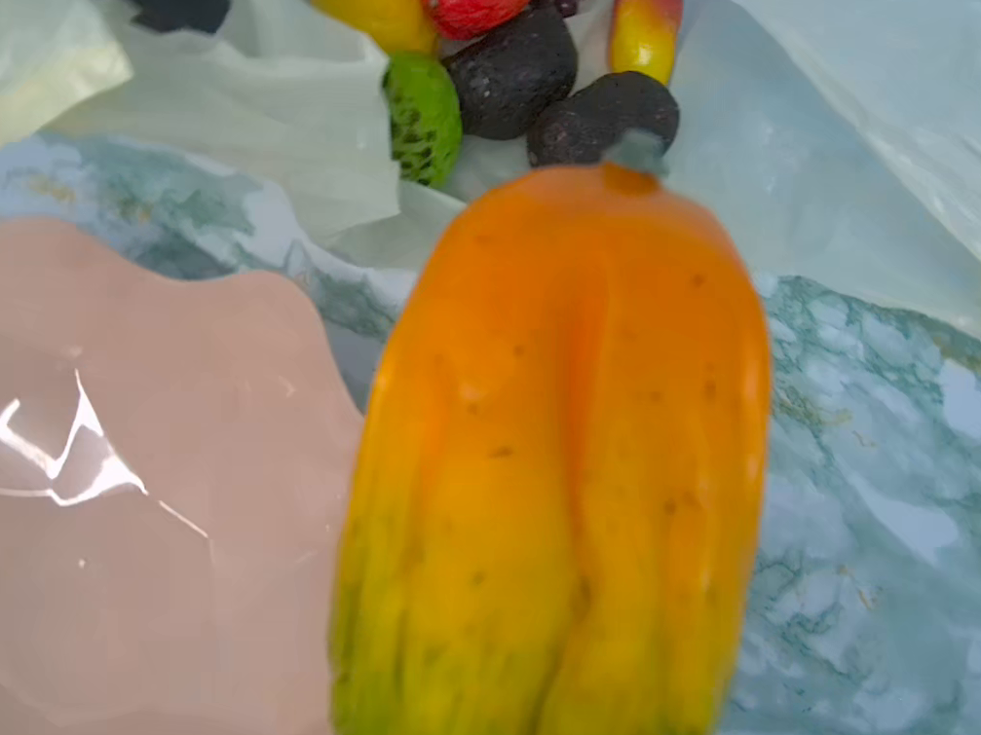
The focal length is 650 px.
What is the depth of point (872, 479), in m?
0.355
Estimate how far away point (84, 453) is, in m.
0.269
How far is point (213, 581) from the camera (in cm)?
26.7
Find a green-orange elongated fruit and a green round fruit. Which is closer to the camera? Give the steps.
Green-orange elongated fruit: at (563, 450), depth ≈ 6.3 cm
Green round fruit: at (421, 93), depth ≈ 29.9 cm
Depths: 6.3 < 29.9
Answer: green-orange elongated fruit
